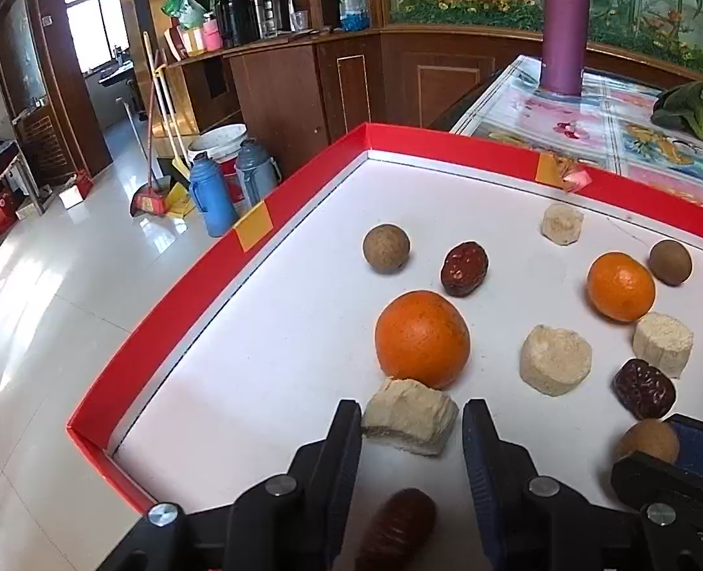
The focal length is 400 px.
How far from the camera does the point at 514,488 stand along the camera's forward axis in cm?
7.2

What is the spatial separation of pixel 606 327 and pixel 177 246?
70.55 inches

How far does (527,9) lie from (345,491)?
57.87 inches

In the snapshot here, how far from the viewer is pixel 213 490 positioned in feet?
0.410

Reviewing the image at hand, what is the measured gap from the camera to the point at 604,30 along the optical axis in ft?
3.046

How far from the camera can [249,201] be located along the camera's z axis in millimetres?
1564

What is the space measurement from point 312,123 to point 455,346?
150.0cm

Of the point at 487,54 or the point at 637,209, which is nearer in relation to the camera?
the point at 637,209

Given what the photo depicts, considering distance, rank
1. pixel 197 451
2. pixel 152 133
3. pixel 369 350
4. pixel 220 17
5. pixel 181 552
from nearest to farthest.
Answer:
pixel 181 552 → pixel 197 451 → pixel 369 350 → pixel 220 17 → pixel 152 133

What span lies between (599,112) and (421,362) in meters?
0.456

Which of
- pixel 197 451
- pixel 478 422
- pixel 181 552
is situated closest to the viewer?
pixel 181 552

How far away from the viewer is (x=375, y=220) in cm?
22.7

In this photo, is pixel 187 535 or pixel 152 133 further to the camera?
pixel 152 133

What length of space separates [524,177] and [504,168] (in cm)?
1.5

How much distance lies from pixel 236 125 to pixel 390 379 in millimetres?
1907

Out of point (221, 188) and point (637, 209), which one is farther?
point (221, 188)

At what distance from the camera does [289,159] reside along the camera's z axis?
1627 mm

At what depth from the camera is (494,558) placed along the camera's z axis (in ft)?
0.203

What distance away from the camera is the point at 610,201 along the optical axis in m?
0.212

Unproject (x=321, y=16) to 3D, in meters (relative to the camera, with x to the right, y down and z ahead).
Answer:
(-0.151, -1.027, 1.260)

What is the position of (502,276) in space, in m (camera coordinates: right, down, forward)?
(0.072, -0.005, 0.181)

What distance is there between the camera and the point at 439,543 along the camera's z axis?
0.101 metres

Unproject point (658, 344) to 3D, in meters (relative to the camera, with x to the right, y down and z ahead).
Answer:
(0.120, 0.022, 0.120)
